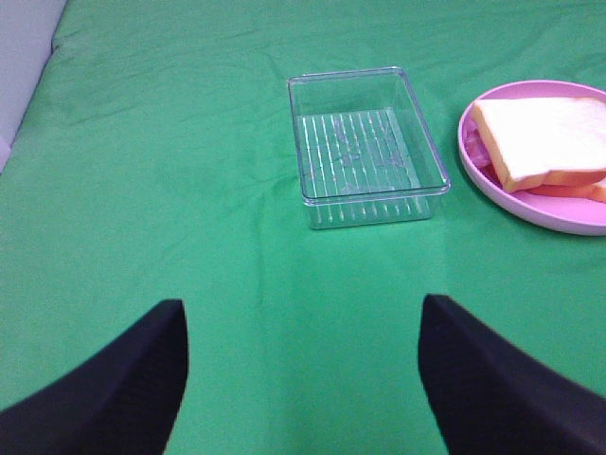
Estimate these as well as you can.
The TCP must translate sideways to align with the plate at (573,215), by 26.0 centimeters to the right.
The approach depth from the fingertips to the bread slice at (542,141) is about 33.1 centimeters.
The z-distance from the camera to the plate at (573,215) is 44.2 centimeters.
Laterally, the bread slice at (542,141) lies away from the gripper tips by 23.1 centimeters to the right.
